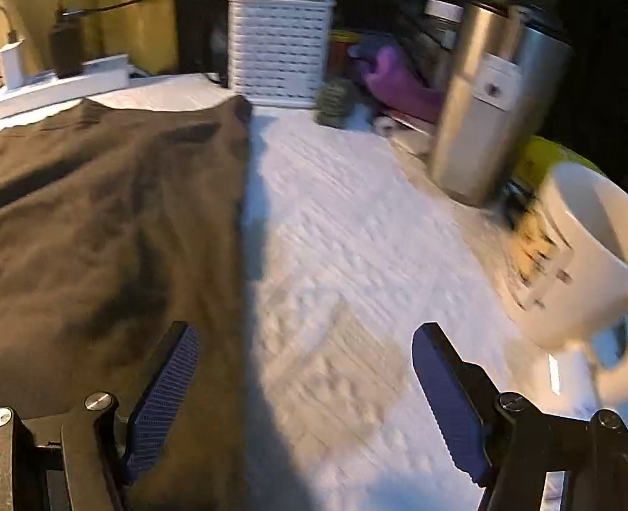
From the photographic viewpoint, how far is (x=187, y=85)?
37.7 cm

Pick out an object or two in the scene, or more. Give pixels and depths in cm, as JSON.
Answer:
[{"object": "mug", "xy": [584, 266], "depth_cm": 14.7}, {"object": "white basket", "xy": [275, 53], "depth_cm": 30.9}]

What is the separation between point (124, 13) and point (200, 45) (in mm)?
111

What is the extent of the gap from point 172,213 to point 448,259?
182 millimetres

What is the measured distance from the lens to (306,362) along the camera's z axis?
173 mm

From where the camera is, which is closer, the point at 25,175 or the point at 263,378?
the point at 263,378

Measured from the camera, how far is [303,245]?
0.736ft

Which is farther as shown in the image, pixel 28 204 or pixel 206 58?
pixel 206 58

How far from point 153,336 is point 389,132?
0.27 meters

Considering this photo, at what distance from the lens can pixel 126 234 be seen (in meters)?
0.18

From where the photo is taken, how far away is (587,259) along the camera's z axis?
144mm

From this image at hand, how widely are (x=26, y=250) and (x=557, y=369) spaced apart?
31.6 centimetres

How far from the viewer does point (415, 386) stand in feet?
0.55

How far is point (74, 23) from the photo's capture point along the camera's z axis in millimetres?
288

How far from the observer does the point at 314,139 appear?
1.025 ft

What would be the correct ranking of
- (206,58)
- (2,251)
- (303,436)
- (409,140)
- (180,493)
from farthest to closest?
(206,58) → (409,140) → (2,251) → (303,436) → (180,493)

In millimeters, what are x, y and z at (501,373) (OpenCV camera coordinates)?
(103, 66, 175)

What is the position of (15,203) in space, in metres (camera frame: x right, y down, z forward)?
(-0.217, -0.034, 0.197)
